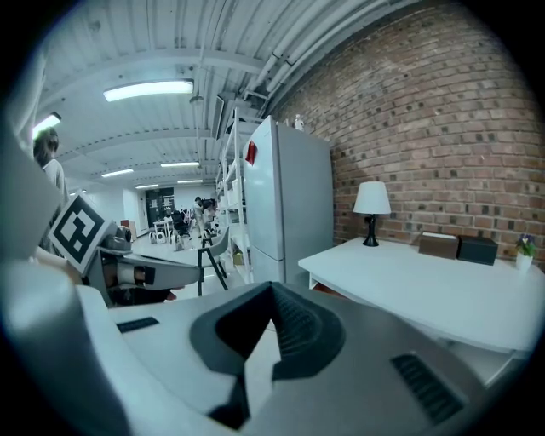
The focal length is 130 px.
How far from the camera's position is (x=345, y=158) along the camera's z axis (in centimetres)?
88.3

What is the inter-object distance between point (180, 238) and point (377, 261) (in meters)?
3.445

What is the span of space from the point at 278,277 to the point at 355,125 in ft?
3.934

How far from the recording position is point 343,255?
581 millimetres

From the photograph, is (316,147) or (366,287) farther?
(316,147)

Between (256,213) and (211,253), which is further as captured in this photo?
(211,253)

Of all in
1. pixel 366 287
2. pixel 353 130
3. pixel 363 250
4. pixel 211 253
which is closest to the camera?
pixel 366 287

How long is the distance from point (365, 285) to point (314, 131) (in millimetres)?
1319

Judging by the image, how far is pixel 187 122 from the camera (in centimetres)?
199.1

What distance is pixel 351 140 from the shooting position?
2.640 feet

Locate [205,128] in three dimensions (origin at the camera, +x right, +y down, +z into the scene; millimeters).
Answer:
(-1521, -1988, 2324)

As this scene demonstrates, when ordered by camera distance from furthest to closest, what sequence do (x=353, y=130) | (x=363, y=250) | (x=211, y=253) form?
(x=211, y=253), (x=353, y=130), (x=363, y=250)

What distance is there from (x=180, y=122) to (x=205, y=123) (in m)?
0.523

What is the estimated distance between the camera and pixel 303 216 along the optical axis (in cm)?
79.6

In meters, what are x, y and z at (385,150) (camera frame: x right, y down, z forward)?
(0.713, -0.428, 0.610)

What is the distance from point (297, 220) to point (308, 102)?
1.312 m

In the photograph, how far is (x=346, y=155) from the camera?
2.858ft

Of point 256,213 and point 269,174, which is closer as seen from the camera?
point 269,174

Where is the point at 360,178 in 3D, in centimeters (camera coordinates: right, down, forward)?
(62.5, -27.9, 80.0)

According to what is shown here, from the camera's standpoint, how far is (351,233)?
0.915m

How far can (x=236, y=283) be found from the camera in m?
1.539

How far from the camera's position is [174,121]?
1836mm

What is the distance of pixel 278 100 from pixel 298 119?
1.170m
